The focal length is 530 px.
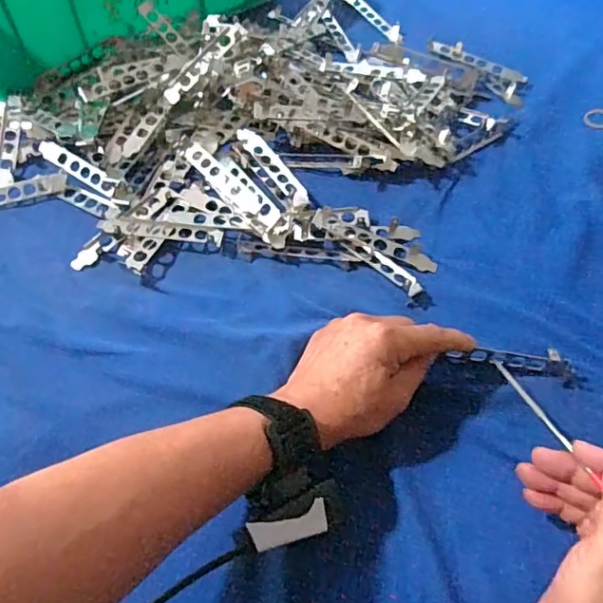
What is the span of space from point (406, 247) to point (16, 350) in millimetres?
353

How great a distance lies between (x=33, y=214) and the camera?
519mm

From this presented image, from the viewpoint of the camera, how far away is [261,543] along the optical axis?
12.92 inches

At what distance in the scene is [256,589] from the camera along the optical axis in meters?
0.354

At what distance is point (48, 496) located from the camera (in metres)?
0.225

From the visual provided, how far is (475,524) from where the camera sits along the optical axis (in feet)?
1.220

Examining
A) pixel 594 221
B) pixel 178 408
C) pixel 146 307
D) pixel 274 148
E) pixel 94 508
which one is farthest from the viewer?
pixel 274 148

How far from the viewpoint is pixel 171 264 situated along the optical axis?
0.487m

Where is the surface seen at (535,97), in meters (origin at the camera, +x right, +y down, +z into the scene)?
(0.270, -0.238, 0.624)

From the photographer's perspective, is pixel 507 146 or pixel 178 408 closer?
pixel 178 408

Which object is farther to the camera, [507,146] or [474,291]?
[507,146]

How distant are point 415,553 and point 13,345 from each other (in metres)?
0.354

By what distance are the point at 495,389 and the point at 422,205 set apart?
0.659 feet

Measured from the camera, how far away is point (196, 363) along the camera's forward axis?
1.418 ft

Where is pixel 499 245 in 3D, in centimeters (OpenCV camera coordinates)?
(18.5, -5.4, 50.7)

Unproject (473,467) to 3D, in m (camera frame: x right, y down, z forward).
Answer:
(0.122, 0.118, 0.392)

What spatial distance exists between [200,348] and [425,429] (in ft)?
0.615

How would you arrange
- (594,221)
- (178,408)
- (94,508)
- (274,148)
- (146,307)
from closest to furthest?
(94,508) < (178,408) < (146,307) < (594,221) < (274,148)

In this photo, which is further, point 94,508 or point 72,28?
point 72,28

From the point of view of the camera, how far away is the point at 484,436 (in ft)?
1.321

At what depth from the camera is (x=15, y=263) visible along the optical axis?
19.23 inches

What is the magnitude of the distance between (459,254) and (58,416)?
14.69 inches

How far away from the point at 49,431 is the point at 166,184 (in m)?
0.258
